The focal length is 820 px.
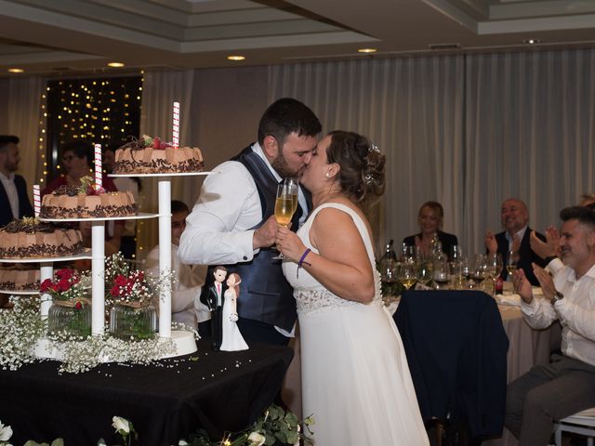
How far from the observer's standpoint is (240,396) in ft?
7.82

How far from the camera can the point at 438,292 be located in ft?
14.3

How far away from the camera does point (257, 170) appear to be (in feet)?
10.9

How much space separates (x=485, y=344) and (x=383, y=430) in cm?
136

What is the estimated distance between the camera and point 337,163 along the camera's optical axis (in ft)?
10.6

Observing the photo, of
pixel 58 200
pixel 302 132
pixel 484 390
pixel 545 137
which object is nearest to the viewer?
pixel 58 200

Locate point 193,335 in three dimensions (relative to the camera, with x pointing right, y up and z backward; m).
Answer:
(-0.33, -0.36, -2.64)

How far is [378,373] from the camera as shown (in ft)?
10.3

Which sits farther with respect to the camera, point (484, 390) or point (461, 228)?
point (461, 228)

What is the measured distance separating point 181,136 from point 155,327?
7199mm

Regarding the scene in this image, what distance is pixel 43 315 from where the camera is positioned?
2.65m

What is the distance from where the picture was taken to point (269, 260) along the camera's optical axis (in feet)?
10.8

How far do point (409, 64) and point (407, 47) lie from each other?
0.92 m

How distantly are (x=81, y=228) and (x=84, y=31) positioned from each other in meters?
2.06

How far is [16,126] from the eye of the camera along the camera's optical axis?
1074 cm

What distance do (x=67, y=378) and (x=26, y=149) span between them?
900 cm

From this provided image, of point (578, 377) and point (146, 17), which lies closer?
point (578, 377)

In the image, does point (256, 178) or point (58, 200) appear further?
point (256, 178)

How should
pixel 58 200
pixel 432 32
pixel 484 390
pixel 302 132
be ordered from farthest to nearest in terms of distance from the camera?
1. pixel 432 32
2. pixel 484 390
3. pixel 302 132
4. pixel 58 200

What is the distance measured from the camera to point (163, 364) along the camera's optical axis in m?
2.42

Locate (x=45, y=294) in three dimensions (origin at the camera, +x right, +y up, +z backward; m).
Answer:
(-0.82, -0.23, -2.67)

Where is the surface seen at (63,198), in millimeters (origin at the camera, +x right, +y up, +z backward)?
(-690, 73, -2430)

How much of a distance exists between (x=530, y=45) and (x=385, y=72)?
165 cm
